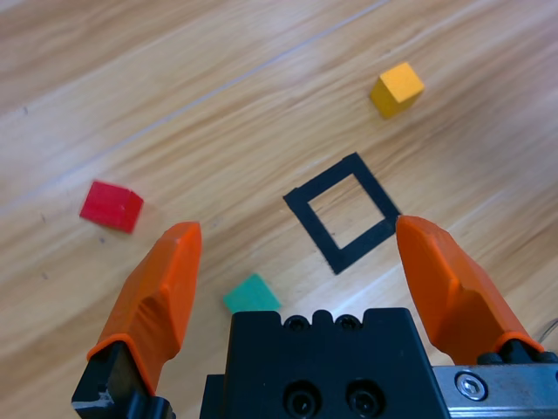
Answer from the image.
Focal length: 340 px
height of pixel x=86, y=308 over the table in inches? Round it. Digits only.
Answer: 0
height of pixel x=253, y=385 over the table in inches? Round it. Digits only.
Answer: 12
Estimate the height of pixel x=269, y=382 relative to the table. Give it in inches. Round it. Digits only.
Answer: 12
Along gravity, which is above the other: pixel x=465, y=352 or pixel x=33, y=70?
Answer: pixel x=465, y=352
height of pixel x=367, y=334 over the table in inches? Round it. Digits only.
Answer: 11
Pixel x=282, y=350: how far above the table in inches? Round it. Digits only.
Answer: 11
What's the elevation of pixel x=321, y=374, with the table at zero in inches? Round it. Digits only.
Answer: 12
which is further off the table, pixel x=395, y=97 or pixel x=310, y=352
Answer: pixel x=310, y=352
